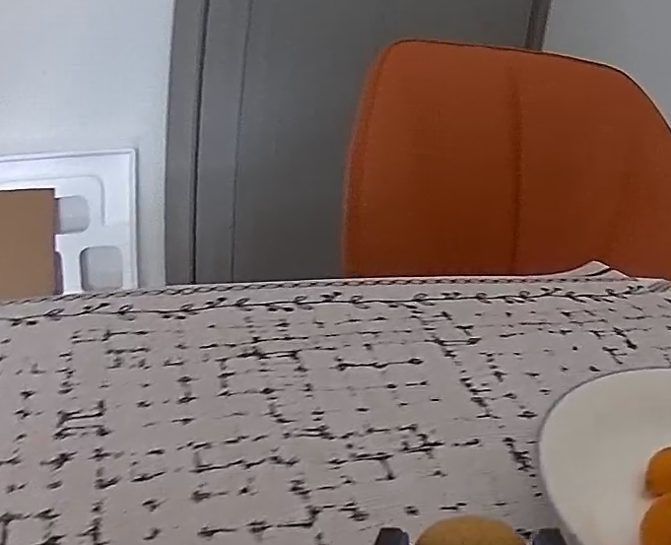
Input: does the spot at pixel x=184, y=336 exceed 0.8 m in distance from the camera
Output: nope
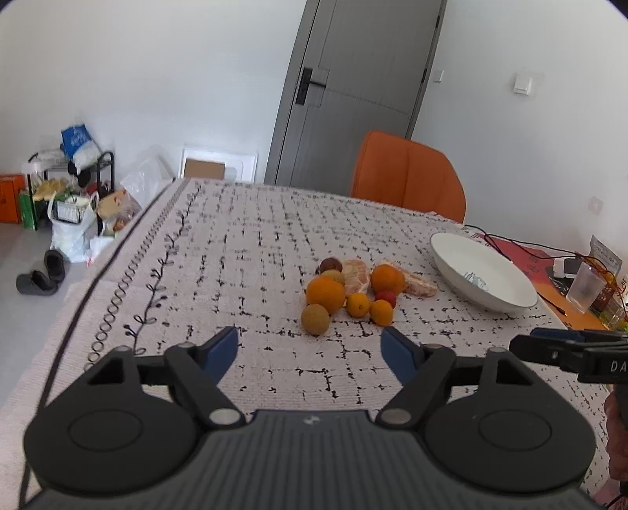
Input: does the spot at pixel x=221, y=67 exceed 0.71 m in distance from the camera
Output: yep
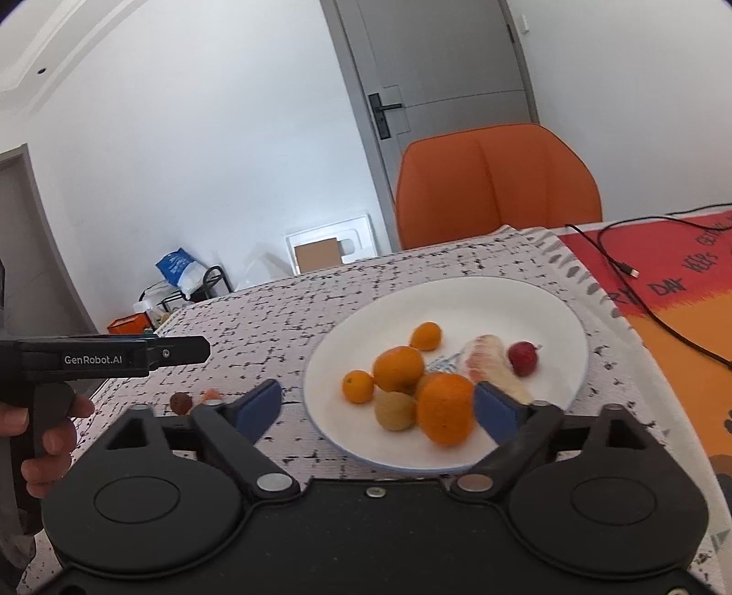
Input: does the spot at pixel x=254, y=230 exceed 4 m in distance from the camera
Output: nope
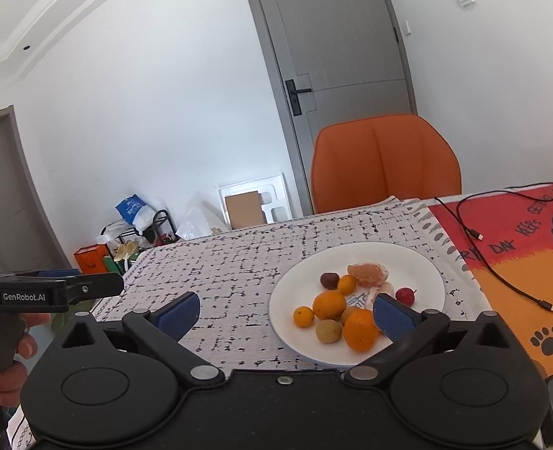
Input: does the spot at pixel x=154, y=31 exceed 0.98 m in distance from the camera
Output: yep
